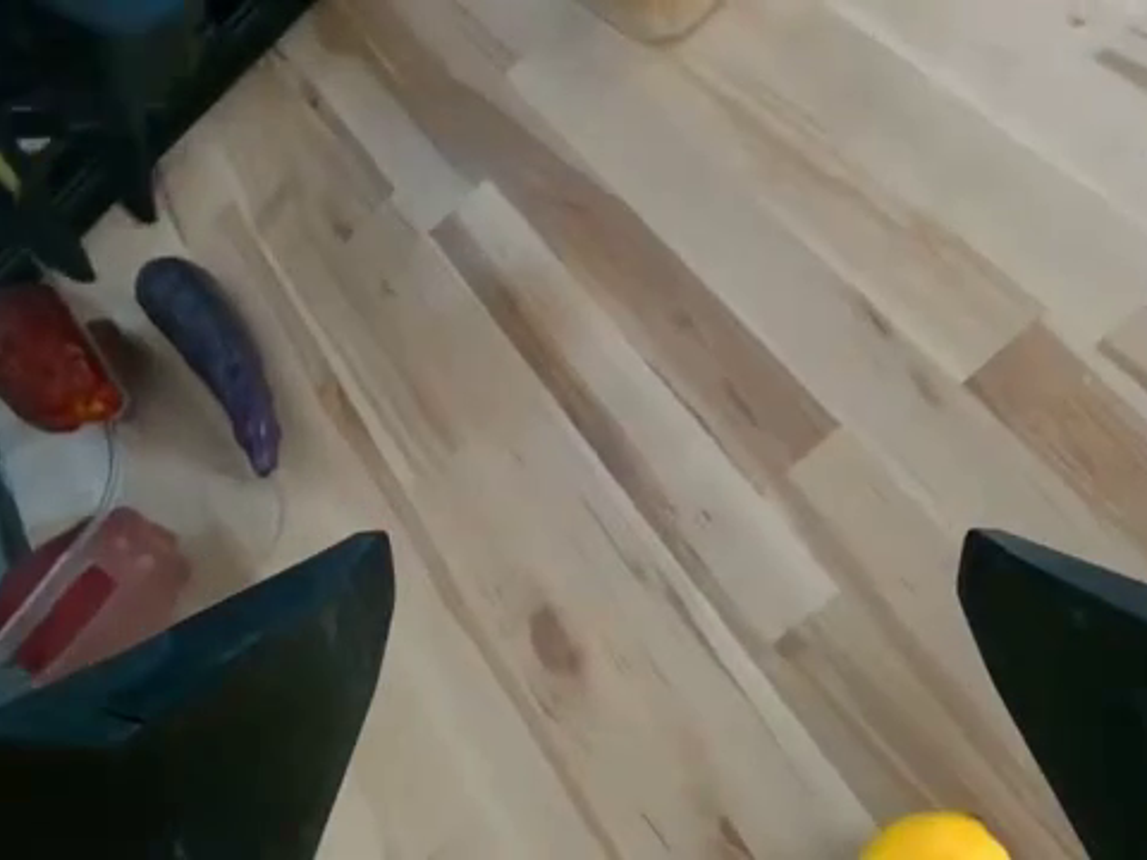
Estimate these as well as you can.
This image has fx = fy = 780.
Suppose a gust pushed the yellow lemon rightward in the camera's view. Would that bring it nearer to the purple eggplant side to side?
=> No.
To centre the yellow lemon in the shot, which way should the camera pan, left or right?
=> Right.
Which way should the camera pan to push the purple eggplant out of the frame as quickly as possible: left or right?
=> Right.
Suppose the image is mirrored across its horizontal midline. Is the red pepper at (x=34, y=359) then left or right of centre?
=> Left.
If the screen darkens row by row starting at the top, which of the purple eggplant or the yellow lemon goes dark first?
=> The purple eggplant.
